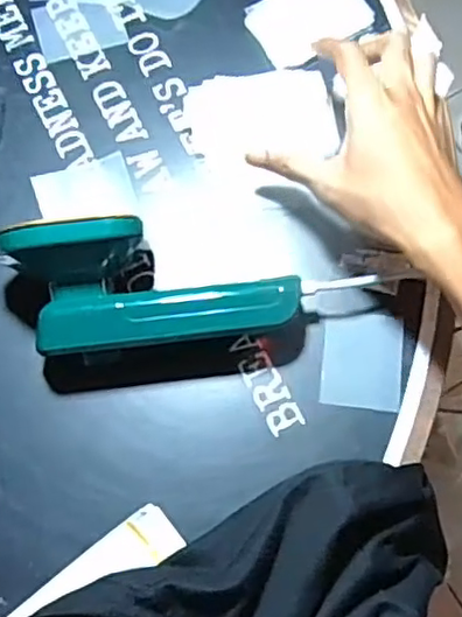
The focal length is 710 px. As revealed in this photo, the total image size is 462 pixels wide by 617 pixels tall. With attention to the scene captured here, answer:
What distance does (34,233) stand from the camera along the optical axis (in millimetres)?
430

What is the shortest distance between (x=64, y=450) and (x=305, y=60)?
325mm

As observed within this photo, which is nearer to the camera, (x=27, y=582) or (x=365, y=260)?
(x=27, y=582)

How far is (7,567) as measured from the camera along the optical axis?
427 mm

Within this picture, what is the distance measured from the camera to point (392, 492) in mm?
409

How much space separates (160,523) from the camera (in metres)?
0.415

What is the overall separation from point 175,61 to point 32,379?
25.7 centimetres

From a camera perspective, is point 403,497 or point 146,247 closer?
point 403,497

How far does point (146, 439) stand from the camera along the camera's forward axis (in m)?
0.445

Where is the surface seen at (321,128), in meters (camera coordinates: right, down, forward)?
(0.063, -0.123, 0.504)

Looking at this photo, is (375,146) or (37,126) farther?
(37,126)

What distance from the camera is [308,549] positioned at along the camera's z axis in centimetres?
38.9

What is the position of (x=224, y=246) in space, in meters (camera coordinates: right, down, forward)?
(-0.004, -0.041, 0.495)

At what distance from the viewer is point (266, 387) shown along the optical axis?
0.456 m

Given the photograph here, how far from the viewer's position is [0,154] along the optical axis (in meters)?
0.521

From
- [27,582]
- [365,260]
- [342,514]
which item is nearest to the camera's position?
[342,514]

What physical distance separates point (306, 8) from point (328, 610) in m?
0.423

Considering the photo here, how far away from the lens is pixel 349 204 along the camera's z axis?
1.383 ft

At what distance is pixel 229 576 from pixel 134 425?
0.378ft

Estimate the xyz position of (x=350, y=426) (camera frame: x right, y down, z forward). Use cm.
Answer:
(7.7, 7.6, 44.6)

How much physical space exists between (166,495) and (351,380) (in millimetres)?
140

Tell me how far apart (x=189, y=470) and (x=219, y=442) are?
0.026 m

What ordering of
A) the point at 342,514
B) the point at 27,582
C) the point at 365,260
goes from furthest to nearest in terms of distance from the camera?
1. the point at 365,260
2. the point at 27,582
3. the point at 342,514
